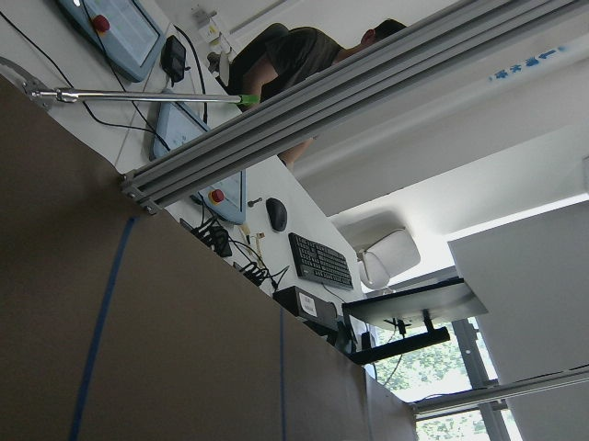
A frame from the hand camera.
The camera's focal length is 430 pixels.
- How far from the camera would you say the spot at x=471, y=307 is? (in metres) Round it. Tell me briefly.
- About 1.2 m from the camera.
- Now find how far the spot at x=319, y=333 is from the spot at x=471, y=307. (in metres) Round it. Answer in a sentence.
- That's roughly 0.4 m.
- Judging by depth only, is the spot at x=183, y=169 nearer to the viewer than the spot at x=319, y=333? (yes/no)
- Yes.
